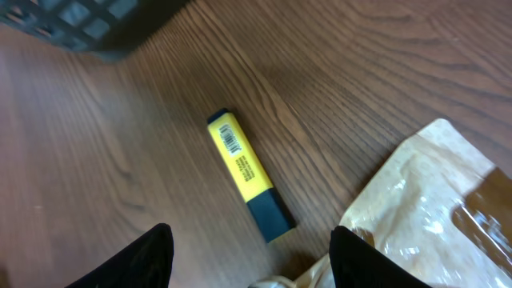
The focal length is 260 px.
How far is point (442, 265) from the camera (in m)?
0.135
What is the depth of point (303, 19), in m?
0.235
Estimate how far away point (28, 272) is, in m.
0.271
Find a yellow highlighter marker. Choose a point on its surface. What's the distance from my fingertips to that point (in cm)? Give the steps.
Where the fingertips would meet: at (253, 238), depth ~ 9.5 cm
Yellow highlighter marker: at (274, 221), depth ~ 18.4 cm
Ahead = object depth - fingertip depth = 18.4 - 9.5 = 8.9 cm
Right of the fingertips ~ 1.5 cm
Down from the fingertips ~ 2.1 cm
Distance = sqrt(ahead**2 + right**2 + down**2) = sqrt(8.9**2 + 1.5**2 + 2.1**2) = 9.3 cm
